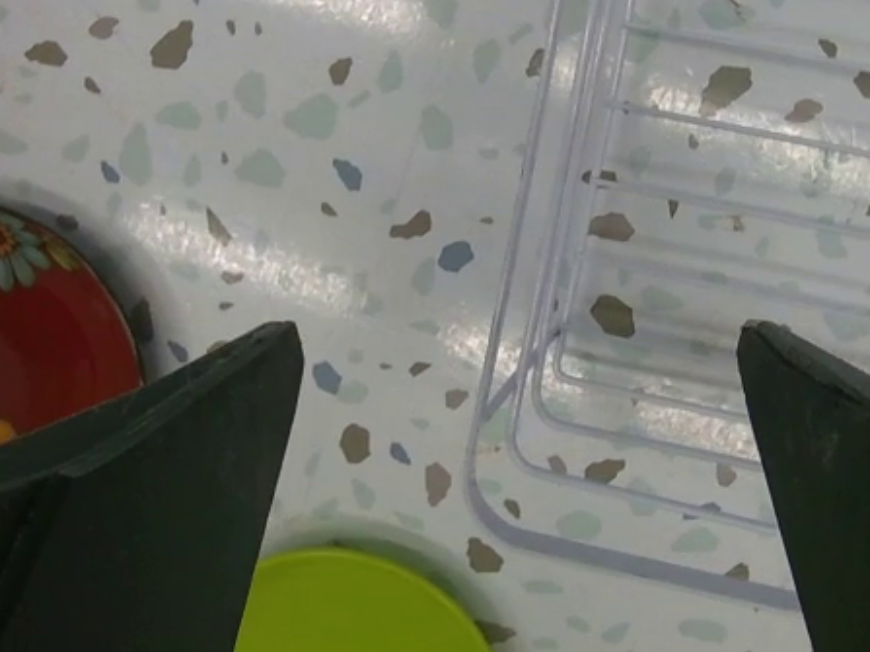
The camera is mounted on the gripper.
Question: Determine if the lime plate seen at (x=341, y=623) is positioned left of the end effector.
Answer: yes

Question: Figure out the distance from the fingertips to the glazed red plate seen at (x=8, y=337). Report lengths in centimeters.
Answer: Looks like 30.8 cm.

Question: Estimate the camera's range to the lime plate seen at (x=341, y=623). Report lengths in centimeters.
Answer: 35.5 cm, roughly.

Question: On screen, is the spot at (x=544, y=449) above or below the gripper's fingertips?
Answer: The spot at (x=544, y=449) appears below the gripper's fingertips in the photo.

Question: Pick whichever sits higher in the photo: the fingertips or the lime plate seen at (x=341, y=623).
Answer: The fingertips are higher in the photo.

